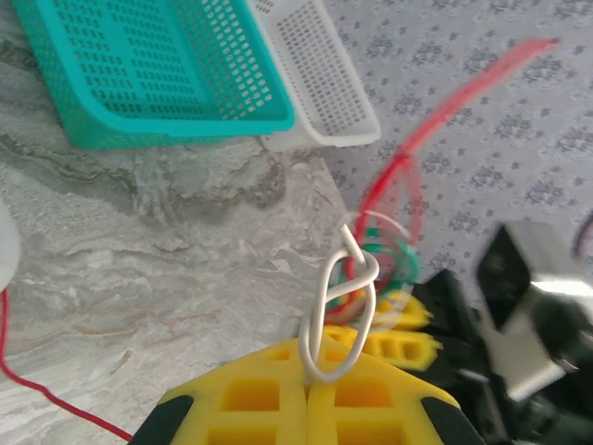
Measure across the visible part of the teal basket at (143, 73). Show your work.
Actual size ~ 24.8 cm
Opposite edges: (44, 74), (278, 74)
Apparent size = 278 - 44 = 234 px
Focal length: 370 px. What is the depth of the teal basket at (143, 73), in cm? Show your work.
Depth = focal length * actual size / apparent size = 370 * 24.8 / 234 = 39.2 cm
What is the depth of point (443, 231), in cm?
66.7
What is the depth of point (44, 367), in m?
0.268
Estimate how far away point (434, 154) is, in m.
0.644
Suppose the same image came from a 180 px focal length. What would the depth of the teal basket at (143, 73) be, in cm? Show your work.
Depth = focal length * actual size / apparent size = 180 * 24.8 / 234 = 19.1 cm
